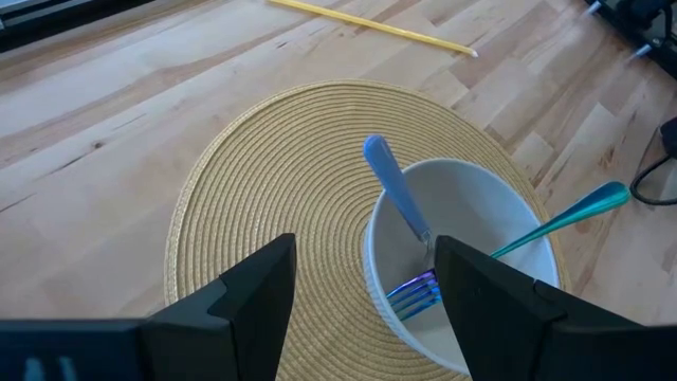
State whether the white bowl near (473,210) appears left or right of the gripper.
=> right
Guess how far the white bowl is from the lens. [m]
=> 0.325 m
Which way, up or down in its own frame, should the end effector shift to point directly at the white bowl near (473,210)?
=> down
